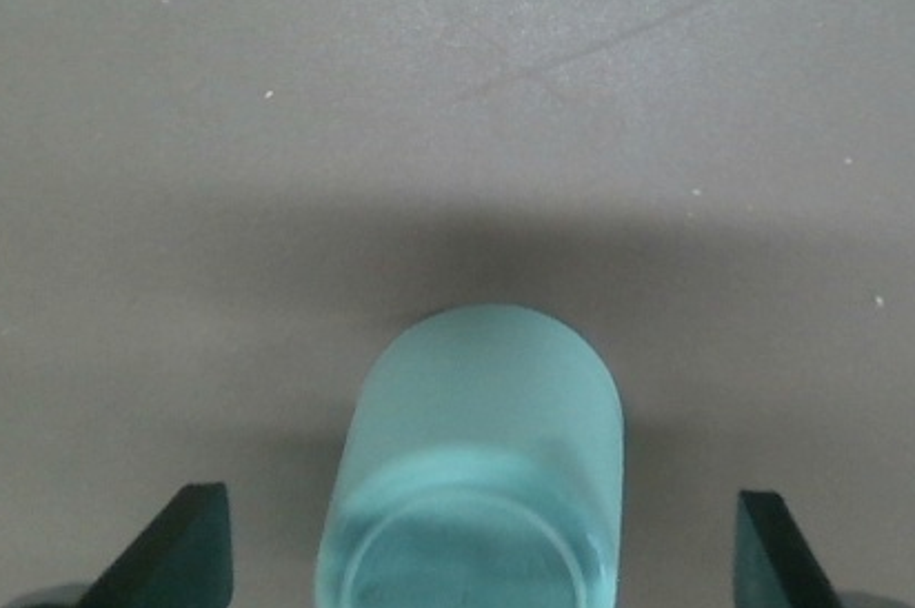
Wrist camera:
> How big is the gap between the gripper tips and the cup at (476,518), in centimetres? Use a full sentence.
The cup at (476,518) is located 1.3 cm from the end effector's fingertips.
